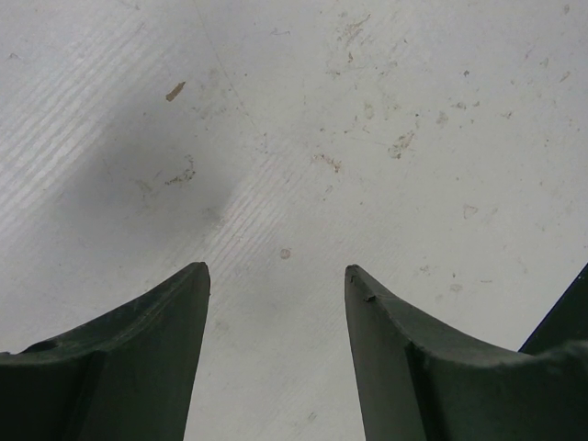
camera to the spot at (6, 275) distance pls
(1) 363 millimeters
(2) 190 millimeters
2
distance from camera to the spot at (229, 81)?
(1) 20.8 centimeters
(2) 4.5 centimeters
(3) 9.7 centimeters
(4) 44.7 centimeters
1
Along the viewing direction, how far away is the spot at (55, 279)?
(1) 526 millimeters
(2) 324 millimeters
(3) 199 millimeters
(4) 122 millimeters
3
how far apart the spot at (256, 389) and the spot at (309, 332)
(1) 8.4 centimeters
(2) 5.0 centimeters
2
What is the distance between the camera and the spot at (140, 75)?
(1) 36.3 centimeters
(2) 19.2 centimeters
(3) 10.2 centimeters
2
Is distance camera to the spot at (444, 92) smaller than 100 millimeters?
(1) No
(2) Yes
1
